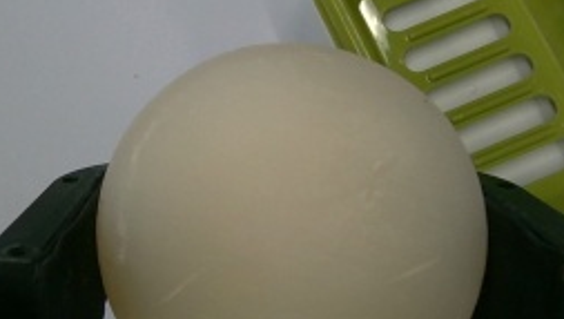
From where this photo was taken, how far away is the round cream soap bar @ <284, 233>? Tell me briefly.

7.6 cm.

From where this photo was taken, how far away is the surface at <516, 315>? Tell me briefly.

8.1 cm.

From where this photo was taken, how far away is the surface at <373, 308>? Tell me briefly.

7.7 cm.

